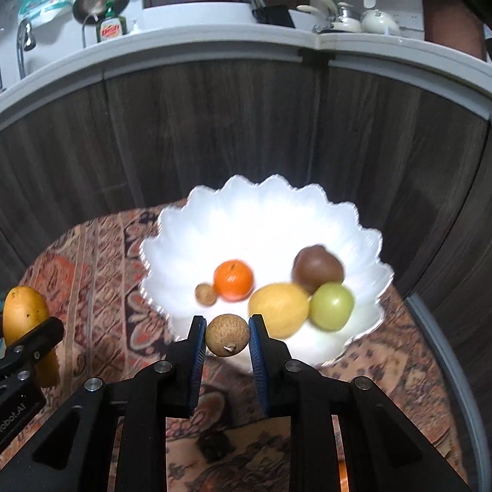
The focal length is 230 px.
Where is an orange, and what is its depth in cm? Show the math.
Location: (232, 277)
Edges: (233, 259), (233, 301)
Size in pixels = 301 - 259 = 42 px
True size ~ 4.6 cm
Depth = focal length * true size / size in pixels = 230 * 4.6 / 42 = 25.2 cm
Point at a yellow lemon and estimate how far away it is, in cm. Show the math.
Location: (283, 304)
Edges: (261, 287), (300, 327)
Size in pixels = sqrt((300 - 261)**2 + (327 - 287)**2) = 56 px
True size ~ 5.4 cm
Depth = focal length * true size / size in pixels = 230 * 5.4 / 56 = 22.2 cm
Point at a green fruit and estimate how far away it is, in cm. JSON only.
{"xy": [331, 304], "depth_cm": 20.5}
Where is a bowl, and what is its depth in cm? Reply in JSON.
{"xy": [260, 224], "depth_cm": 34.3}
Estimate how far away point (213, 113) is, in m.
0.40
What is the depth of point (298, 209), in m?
0.33
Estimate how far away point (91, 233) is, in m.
0.38
